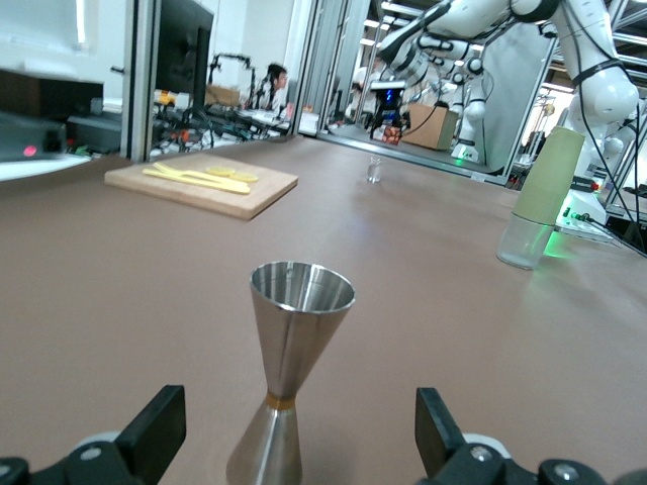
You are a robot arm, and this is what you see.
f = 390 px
The scene depth at the spot at 381,433 is 0.25m.
In the depth comparison of the spot at 228,229 and the spot at 131,370, the closer one is the spot at 131,370.
Relative to the camera, the spot at 524,293 sits at a depth of 0.56m.
A straight line from the spot at 228,229 to the spot at 150,123 would be 0.34m long.
Looking at the spot at 150,123 and the spot at 364,449, the camera sits closer to the spot at 364,449.
The distance between the lens and the spot at 105,421 is 0.22m.
